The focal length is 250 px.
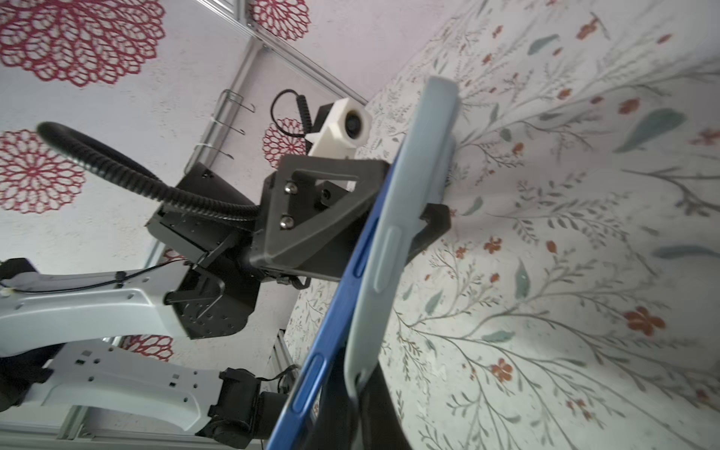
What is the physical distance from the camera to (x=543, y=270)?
0.619 ft

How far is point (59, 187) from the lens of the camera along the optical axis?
0.56m

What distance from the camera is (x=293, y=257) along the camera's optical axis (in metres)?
0.14

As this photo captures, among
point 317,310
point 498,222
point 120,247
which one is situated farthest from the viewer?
point 120,247

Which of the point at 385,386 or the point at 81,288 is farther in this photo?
the point at 81,288

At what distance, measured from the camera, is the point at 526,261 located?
0.20 metres

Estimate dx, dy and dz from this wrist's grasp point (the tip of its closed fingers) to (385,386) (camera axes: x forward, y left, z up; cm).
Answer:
(-2.0, -0.8, 0.4)

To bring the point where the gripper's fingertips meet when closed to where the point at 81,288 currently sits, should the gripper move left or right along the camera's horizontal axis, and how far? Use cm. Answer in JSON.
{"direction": "left", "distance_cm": 26.7}

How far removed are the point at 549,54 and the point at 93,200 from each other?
879mm

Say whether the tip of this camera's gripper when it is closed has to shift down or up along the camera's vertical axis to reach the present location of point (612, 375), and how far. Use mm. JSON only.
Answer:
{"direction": "down", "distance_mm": 30}

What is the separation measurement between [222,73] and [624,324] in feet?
2.94

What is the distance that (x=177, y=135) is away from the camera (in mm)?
659

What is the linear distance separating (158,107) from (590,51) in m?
0.84

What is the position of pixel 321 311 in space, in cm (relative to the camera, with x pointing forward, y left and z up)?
(52.8, 7.5, -17.9)

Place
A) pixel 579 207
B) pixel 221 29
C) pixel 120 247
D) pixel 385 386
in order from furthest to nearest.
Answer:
1. pixel 221 29
2. pixel 120 247
3. pixel 579 207
4. pixel 385 386

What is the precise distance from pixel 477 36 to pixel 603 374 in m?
0.42

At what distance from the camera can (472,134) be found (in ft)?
1.04

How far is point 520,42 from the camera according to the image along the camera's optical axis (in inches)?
11.74

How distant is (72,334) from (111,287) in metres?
0.09

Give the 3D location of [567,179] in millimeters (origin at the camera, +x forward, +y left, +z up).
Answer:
(197, -165, 30)

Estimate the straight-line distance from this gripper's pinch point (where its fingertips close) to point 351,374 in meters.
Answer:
0.03

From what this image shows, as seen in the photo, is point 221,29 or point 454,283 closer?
point 454,283

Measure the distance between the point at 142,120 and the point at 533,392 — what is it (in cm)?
86.9

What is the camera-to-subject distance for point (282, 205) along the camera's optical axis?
14.4 centimetres

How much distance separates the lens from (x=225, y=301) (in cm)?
23.4

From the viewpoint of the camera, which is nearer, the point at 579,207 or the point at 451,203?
the point at 579,207

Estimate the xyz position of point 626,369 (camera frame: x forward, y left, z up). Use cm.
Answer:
(13.6, -14.6, -7.5)
